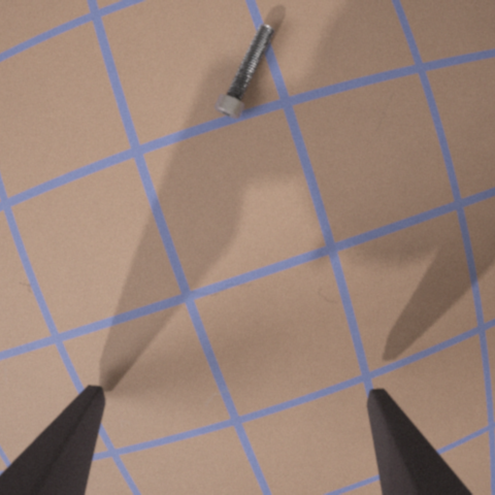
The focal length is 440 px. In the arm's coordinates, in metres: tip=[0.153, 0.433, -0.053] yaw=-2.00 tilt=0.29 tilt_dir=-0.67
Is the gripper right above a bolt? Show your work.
Bolt: at (244, 73)
Where the gripper would land: (233, 390)
Offset right in the picture ≈ 0.002 m
Offset up in the picture ≈ 0.077 m
Picture right, in the arm's axes = (cos(yaw), sin(yaw)) = (cos(-2.00), sin(-2.00)) = (-0.416, -0.909)
Picture up, in the arm's axes = (-sin(yaw), cos(yaw)) = (0.909, -0.416)
Move = offset right × picture right + offset up × picture up = 0.002 × (-0.416, -0.909) + 0.077 × (0.909, -0.416) = (0.069, -0.034) m
Goal = tip + move = (0.153, 0.433) + (0.069, -0.034) = (0.222, 0.399) m
Distance to move = √(0.069² + (-0.034)²) = 0.077 m
Lined up (within 0.02 m)? 0.077 ≥ 0.02, so no
